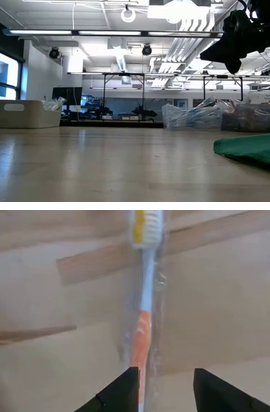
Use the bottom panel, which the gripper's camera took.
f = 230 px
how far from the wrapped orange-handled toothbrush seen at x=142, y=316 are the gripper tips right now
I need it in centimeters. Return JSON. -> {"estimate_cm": 5.2}
